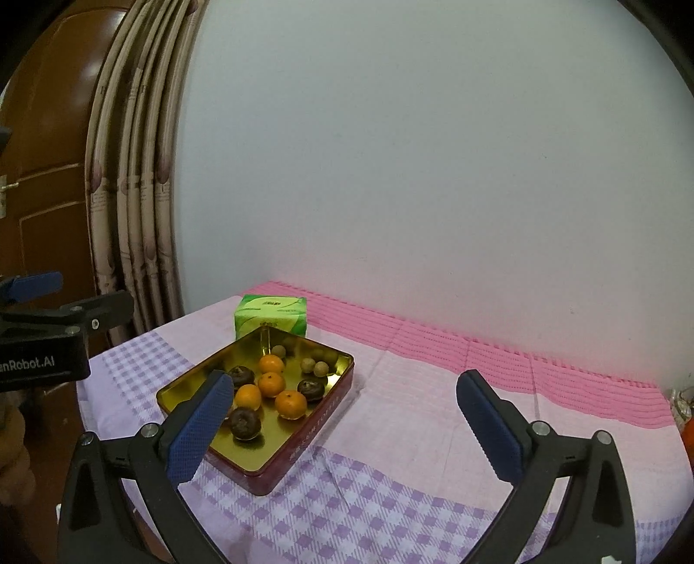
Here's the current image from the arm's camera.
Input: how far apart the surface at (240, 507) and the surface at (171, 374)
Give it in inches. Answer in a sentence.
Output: The surface at (240, 507) and the surface at (171, 374) sit about 10 inches from each other.
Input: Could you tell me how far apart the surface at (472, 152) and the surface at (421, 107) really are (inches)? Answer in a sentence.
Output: The estimated distance from the surface at (421, 107) to the surface at (472, 152) is 6 inches.
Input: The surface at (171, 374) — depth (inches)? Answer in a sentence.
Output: Along the camera's viewing axis, the surface at (171, 374) is 14 inches out.
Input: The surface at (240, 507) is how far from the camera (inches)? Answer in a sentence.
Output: The camera sees the surface at (240, 507) at a depth of 8 inches.
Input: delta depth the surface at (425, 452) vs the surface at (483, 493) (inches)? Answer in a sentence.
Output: Seen from the camera, the surface at (425, 452) lies further off than the surface at (483, 493) by about 3 inches.
